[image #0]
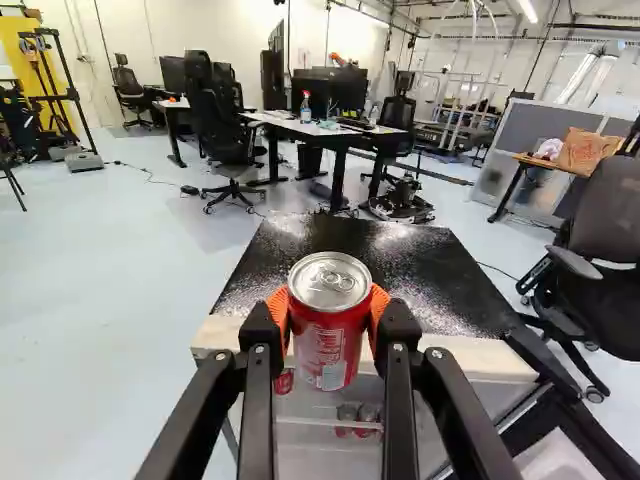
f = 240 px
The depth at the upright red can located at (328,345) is 165 millimetres.
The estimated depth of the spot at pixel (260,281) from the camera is 383 millimetres.
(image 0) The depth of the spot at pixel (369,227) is 574 millimetres.
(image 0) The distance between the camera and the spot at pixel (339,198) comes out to 2322 millimetres.
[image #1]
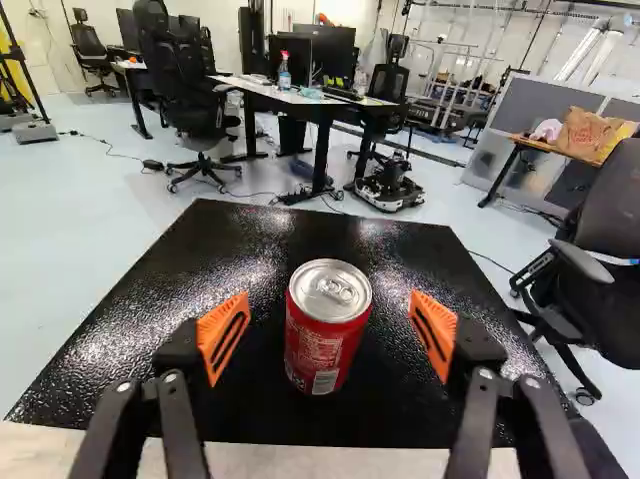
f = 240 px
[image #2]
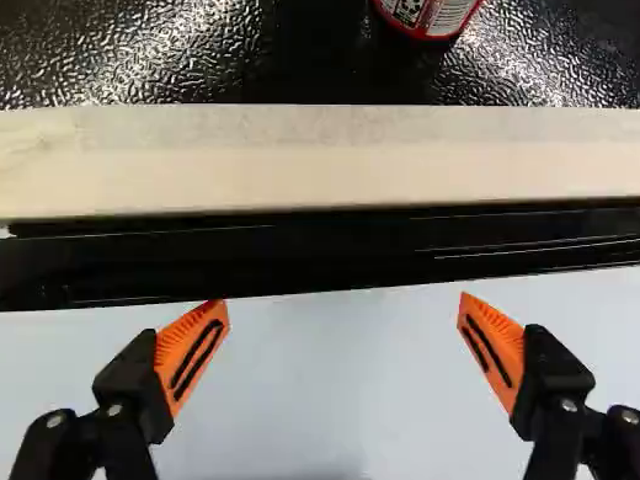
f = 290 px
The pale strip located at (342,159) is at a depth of 140 millimetres.
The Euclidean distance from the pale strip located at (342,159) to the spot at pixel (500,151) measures 82 millimetres.
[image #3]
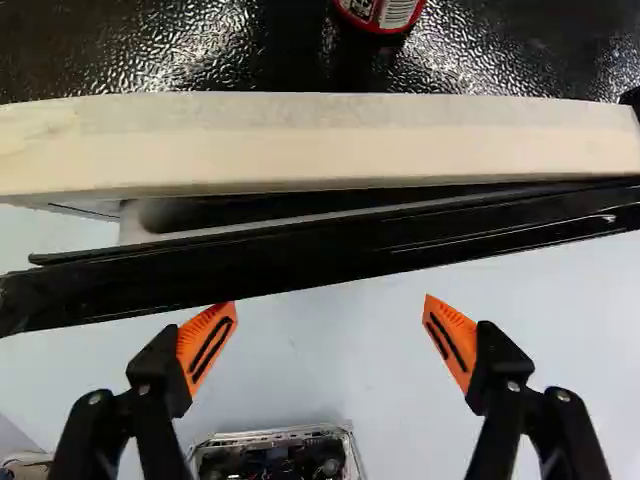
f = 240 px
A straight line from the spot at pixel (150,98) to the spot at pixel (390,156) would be 133 millimetres long.
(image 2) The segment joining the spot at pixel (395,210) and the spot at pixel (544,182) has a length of 80 millimetres.
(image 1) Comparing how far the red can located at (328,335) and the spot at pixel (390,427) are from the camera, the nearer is the red can located at (328,335).
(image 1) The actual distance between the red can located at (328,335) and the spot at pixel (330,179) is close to 2377 millimetres.
